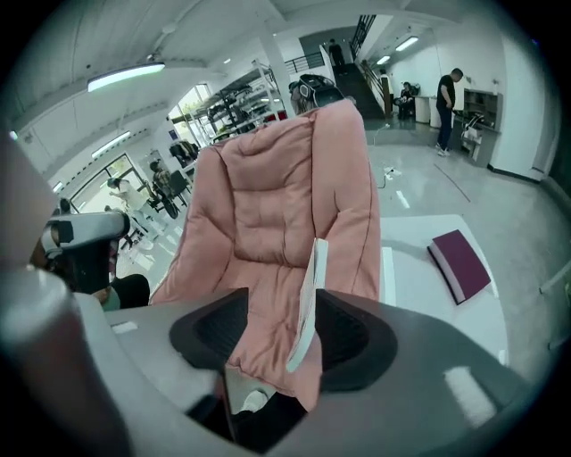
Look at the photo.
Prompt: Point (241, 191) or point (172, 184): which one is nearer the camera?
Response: Point (241, 191)

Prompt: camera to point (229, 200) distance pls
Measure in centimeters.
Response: Approximately 51.8 centimeters

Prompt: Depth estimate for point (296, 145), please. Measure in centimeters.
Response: Approximately 36.6 centimeters

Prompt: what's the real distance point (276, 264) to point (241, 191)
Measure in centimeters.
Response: Approximately 31.1 centimeters

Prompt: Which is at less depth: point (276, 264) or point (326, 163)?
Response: Point (326, 163)

